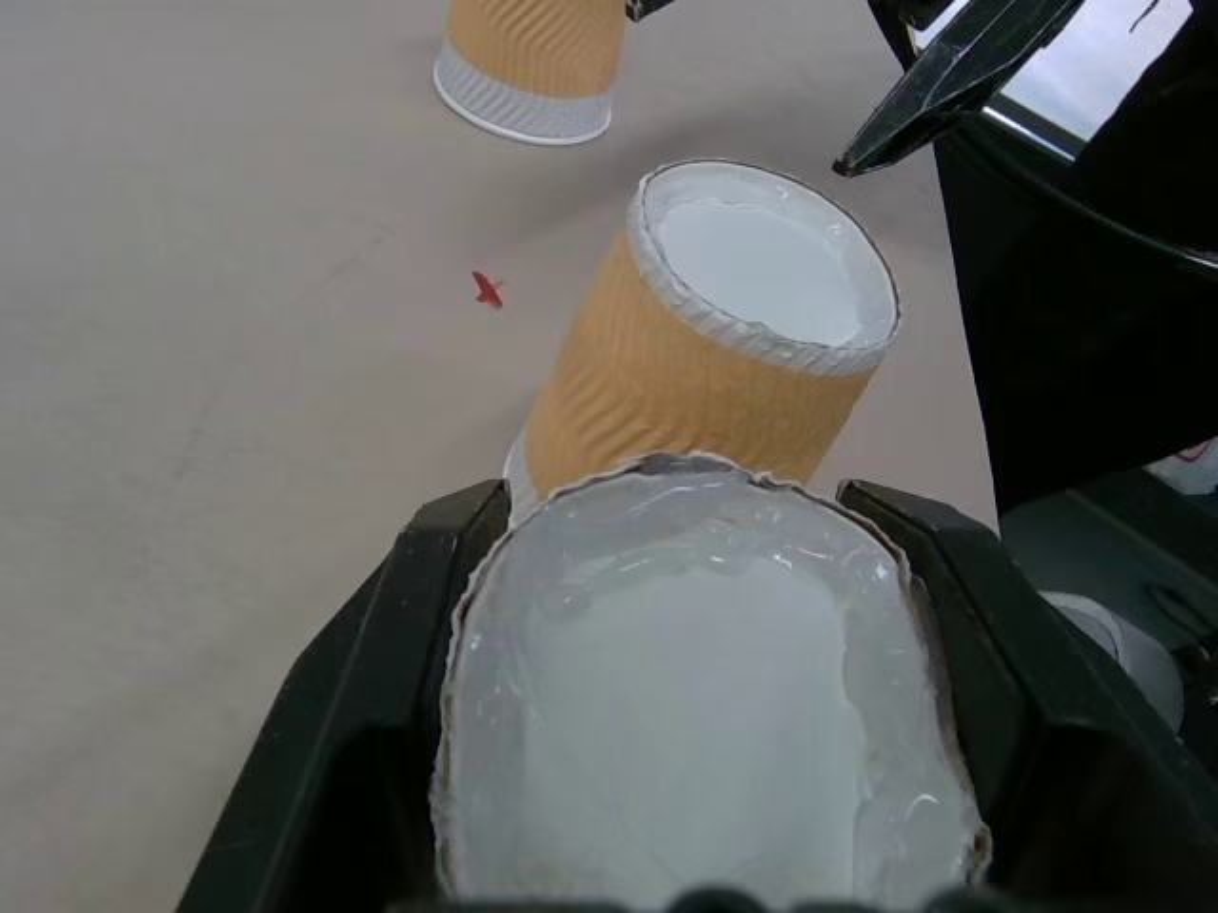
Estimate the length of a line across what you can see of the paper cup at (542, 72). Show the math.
True size ≈ 6.7 cm
Edge pixels: (434, 72), (613, 72)
Size in pixels = 613 - 434 = 179 px
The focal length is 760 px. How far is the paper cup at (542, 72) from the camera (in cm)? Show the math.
Depth = focal length * true size / size in pixels = 760 * 6.7 / 179 = 28.4 cm
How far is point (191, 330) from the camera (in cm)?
18.3
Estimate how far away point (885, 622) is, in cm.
7.3
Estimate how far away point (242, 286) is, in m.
0.20
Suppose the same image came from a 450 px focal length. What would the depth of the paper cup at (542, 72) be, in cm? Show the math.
Depth = focal length * true size / size in pixels = 450 * 6.7 / 179 = 16.8 cm
